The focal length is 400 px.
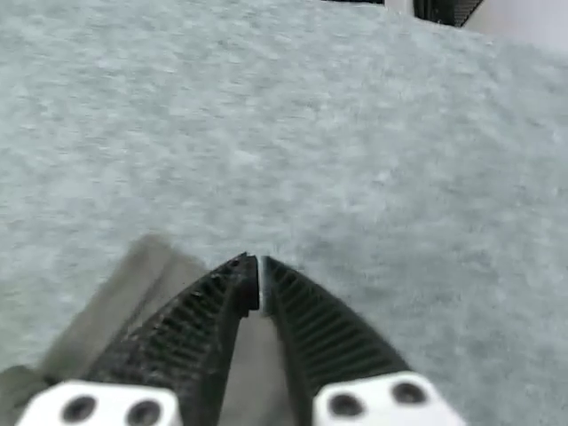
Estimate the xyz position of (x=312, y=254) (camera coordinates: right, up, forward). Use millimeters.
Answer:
(16, -22, 187)

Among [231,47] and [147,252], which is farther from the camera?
[231,47]

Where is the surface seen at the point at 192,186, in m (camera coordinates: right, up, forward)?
(-0.041, 0.010, 0.191)

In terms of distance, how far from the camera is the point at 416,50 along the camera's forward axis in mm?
226

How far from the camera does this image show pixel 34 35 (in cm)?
20.8

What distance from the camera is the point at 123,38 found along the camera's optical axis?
8.35 inches

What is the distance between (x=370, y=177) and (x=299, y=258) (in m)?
0.055

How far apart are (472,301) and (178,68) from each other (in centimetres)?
18.4

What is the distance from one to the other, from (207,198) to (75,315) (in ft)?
0.244

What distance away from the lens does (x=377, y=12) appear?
0.231 meters

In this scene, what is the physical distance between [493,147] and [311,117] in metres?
0.098

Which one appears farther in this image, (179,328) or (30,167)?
(30,167)

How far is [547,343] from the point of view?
0.187m

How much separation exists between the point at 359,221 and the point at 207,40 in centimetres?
12.5

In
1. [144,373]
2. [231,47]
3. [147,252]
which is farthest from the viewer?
[231,47]

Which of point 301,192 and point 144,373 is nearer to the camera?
point 144,373

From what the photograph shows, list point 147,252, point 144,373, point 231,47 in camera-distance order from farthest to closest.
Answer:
point 231,47 > point 147,252 > point 144,373

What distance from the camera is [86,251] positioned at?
0.585ft

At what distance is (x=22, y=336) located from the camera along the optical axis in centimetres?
16.6

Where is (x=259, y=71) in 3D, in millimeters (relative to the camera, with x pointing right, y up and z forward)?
(-10, 72, 213)

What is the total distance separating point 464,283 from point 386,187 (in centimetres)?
5.8

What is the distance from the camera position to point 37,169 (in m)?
0.190

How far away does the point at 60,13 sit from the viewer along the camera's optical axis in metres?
0.213
